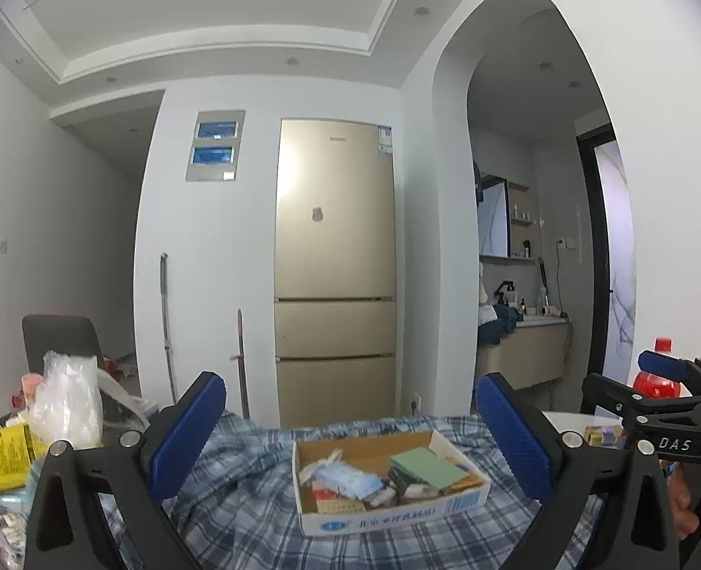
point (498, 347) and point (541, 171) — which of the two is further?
point (541, 171)

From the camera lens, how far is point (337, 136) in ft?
4.13

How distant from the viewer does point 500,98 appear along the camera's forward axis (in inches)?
63.51

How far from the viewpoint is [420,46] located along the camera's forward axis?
1380 millimetres

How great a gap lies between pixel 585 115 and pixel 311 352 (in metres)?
2.46

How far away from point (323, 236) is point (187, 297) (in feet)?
3.10

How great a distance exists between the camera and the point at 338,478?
1.029 feet

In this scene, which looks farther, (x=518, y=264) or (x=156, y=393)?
(x=518, y=264)

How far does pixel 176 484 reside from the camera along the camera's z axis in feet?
0.21

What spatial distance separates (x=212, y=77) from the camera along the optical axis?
5.217 feet

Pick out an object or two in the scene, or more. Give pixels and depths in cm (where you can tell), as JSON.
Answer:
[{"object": "shallow cardboard box", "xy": [386, 506]}, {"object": "gold fridge", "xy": [334, 269], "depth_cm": 125.8}]

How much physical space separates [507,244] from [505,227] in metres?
0.12

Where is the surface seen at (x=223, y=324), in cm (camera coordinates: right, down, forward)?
(-73.3, 23.0, 163.2)

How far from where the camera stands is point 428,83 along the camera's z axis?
144.0 centimetres

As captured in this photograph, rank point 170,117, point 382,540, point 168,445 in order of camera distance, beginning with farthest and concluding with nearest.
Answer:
point 170,117, point 382,540, point 168,445

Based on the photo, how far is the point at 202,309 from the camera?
1.61 meters

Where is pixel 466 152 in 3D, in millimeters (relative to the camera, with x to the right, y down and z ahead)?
(646, -738, 1484)

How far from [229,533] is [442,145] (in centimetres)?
171.7
